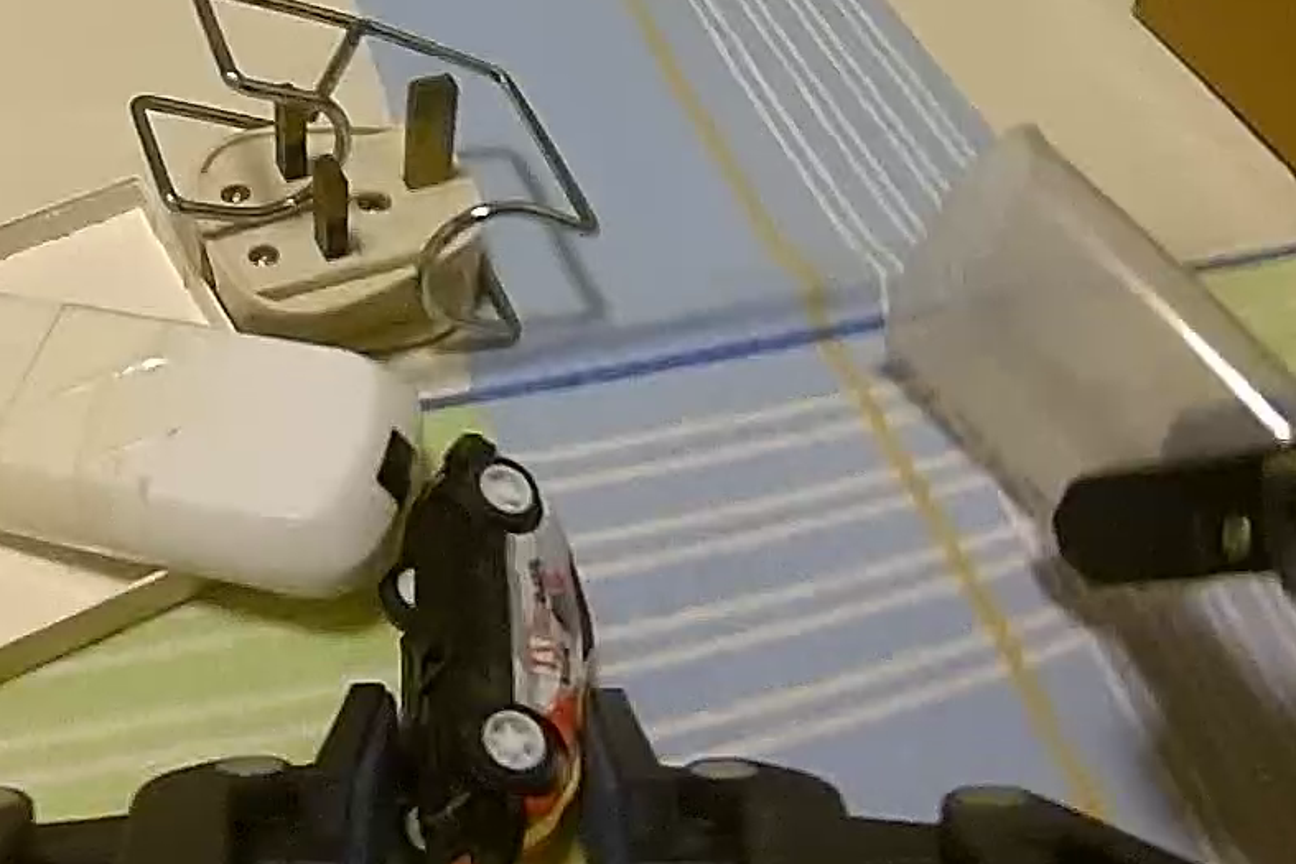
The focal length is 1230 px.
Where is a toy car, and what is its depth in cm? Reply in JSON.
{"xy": [501, 657], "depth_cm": 14.7}
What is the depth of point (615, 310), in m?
0.229
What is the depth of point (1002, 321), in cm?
19.2
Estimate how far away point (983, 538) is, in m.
0.202
